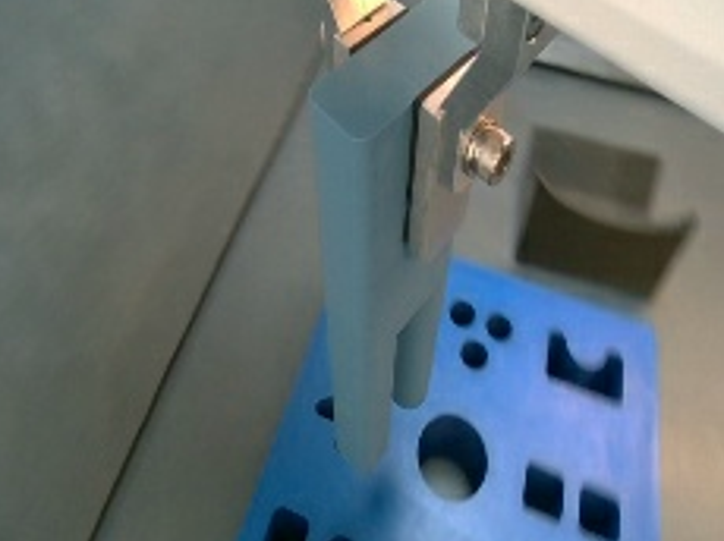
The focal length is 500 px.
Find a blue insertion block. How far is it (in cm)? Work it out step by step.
Pixel: (505, 533)
Endpoints: (262, 478), (656, 478)
Apparent size = 656 - 262 = 394 px
Physical size ≈ 23.8 cm
Distance from the camera = focal length × physical size / apparent size = 500 × 23.8 / 394 = 30.2 cm
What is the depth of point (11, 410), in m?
0.29
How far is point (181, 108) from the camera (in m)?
0.42
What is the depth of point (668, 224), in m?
0.37
